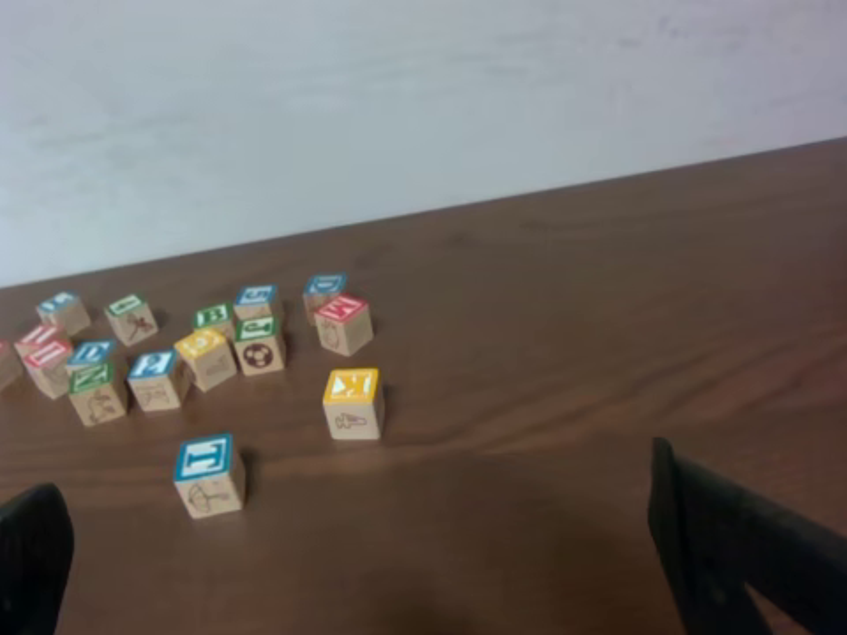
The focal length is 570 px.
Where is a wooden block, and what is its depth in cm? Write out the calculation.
Position in the image: (205, 351)
Edge pixels: (194, 332), (222, 382)
Size in pixels = √((222 - 194)² + (382 - 332)²) = 57 px
Actual size ≈ 4.1 cm
Distance = focal length · actual size / size in pixels = 570 · 4.1 / 57 = 41.0 cm
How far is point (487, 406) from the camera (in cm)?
35.0
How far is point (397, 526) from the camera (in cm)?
28.9
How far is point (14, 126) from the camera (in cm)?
55.8
